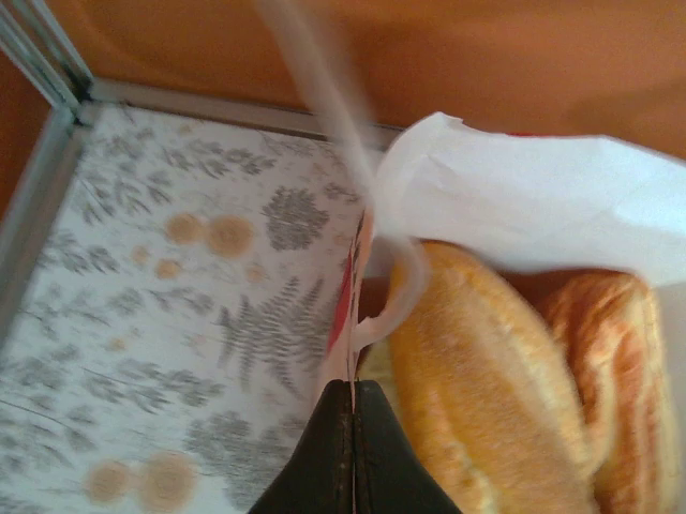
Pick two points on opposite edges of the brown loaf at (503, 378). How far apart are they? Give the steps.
Actual size ~ 6.6 cm
Edges: (399, 397), (566, 367)
Apparent size = sqrt((566 - 399)**2 + (397 - 367)**2) = 170 px
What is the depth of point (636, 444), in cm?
15.9
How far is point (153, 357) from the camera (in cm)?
32.9
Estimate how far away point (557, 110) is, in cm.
38.4
